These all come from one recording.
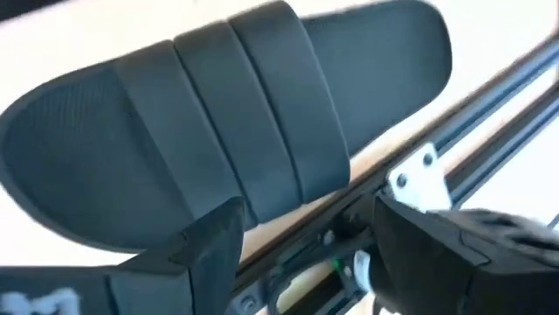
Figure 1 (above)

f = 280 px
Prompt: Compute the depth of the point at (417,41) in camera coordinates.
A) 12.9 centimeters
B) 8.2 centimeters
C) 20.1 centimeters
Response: C) 20.1 centimeters

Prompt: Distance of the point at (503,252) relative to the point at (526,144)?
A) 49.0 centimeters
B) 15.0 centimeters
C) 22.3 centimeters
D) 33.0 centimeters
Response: D) 33.0 centimeters

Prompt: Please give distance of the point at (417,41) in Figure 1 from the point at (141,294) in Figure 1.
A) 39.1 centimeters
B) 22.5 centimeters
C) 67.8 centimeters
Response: B) 22.5 centimeters

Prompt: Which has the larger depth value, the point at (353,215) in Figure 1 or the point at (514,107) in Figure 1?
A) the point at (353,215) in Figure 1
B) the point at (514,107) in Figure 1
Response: B) the point at (514,107) in Figure 1

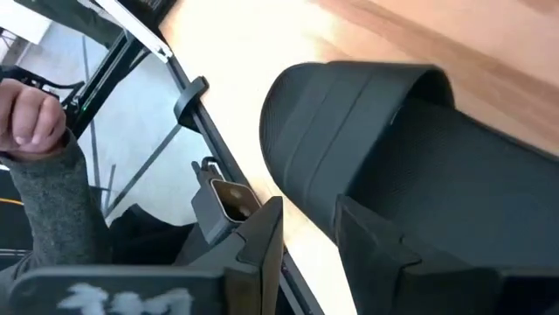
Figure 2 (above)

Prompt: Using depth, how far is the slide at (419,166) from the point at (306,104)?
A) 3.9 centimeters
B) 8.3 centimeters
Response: B) 8.3 centimeters

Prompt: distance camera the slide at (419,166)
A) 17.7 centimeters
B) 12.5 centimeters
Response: A) 17.7 centimeters

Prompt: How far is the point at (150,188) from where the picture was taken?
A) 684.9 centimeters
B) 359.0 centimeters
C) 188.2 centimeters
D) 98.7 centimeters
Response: C) 188.2 centimeters

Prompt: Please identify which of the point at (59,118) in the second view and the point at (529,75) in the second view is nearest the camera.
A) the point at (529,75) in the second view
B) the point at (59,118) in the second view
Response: A) the point at (529,75) in the second view

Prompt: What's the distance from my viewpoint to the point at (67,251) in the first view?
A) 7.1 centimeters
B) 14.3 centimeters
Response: B) 14.3 centimeters

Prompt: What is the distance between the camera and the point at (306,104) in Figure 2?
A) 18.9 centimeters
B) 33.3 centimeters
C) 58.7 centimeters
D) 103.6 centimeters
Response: A) 18.9 centimeters

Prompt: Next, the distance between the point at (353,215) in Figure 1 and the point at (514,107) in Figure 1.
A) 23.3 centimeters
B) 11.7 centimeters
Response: A) 23.3 centimeters

